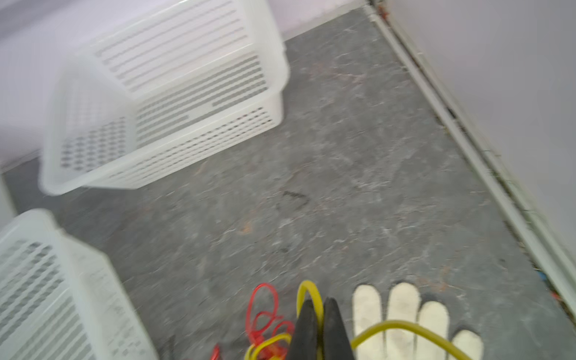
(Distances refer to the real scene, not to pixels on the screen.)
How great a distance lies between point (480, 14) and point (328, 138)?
235 millimetres

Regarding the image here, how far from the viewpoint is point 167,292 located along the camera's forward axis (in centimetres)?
36.8

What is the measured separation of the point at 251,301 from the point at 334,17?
0.489m

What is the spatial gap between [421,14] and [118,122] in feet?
1.826

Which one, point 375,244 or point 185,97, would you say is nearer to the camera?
point 375,244

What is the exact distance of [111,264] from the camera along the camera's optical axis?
0.413m

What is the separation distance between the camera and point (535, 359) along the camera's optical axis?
219 mm

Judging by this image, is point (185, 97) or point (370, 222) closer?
point (370, 222)

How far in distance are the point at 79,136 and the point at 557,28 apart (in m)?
0.606

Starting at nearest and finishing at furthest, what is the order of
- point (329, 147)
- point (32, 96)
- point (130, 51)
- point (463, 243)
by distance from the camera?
point (463, 243) → point (329, 147) → point (130, 51) → point (32, 96)

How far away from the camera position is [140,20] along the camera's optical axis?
436mm

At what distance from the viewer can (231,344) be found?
1.041 feet

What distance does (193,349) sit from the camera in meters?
0.330

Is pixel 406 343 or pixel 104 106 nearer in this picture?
pixel 406 343

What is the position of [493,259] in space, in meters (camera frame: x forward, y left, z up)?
(0.256, -0.232, -0.084)

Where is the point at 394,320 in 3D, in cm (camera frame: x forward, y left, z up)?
(26.5, -11.9, -14.5)

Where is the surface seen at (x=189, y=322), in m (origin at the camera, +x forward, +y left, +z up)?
(0.343, 0.123, -0.172)

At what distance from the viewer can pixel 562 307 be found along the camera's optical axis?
231mm

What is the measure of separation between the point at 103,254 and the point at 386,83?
49.8cm

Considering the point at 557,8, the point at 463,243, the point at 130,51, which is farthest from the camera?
the point at 130,51

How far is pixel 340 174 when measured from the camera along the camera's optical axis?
1.139ft

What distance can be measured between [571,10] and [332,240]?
0.310 meters

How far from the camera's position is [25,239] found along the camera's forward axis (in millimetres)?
356
